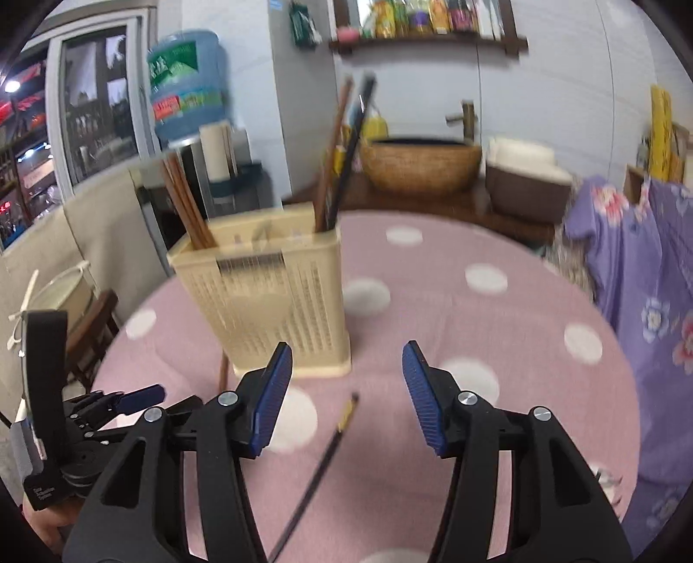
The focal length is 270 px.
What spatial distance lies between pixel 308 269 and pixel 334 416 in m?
0.141

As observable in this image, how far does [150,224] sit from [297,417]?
98.9cm

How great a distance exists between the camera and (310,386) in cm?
25.6

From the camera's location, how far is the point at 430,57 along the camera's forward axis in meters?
0.705

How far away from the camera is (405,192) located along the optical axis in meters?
0.682

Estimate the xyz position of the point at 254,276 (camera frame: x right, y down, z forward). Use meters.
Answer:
(-0.068, -0.003, 0.190)

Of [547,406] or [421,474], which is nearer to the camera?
[421,474]

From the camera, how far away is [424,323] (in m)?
0.314

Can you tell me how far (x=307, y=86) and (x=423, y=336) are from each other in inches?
36.37

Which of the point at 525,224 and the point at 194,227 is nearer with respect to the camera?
the point at 194,227

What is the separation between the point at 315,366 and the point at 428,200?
0.562 metres

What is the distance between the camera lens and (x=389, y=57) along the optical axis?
2.518ft

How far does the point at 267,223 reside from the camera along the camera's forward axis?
0.779 feet

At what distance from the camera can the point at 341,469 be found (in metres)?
0.181

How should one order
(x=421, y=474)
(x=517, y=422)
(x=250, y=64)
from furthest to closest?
(x=250, y=64), (x=421, y=474), (x=517, y=422)

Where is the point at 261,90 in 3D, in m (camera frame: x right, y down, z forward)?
(-0.275, -0.605, 0.666)

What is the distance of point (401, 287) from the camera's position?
378 millimetres

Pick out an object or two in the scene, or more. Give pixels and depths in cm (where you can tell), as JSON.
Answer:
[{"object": "water cooler", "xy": [186, 87]}, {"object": "basin", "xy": [420, 167], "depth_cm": 60.6}, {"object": "gold band", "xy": [347, 415]}, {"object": "round table", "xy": [477, 325], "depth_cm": 30.0}, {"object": "beige perforated utensil holder", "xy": [269, 303], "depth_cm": 20.7}]
